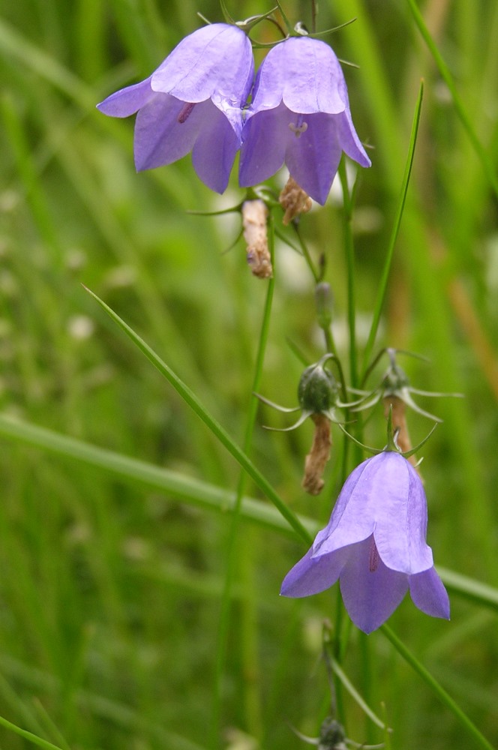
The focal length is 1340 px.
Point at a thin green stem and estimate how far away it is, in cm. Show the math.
Position in the image: (392, 236)
Opposite edges: (363, 378), (421, 81)
Span in the image = √((421 - 363)² + (378 - 81)²) = 303 px
True span ≈ 3.5 cm
Depth = focal length × true span / span in the image = 1340 × 3.5 / 303 = 15.5 cm
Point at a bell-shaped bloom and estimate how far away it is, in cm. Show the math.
Position in the image: (375, 547)
Opposite edges: (360, 629), (394, 452)
Span in the image = √((394 - 360)² + (629 - 452)²) = 180 px
True span ≈ 2.0 cm
Depth = focal length × true span / span in the image = 1340 × 2.0 / 180 = 14.9 cm
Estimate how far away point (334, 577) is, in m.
0.149
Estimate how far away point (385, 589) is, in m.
0.151
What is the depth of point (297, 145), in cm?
15.5
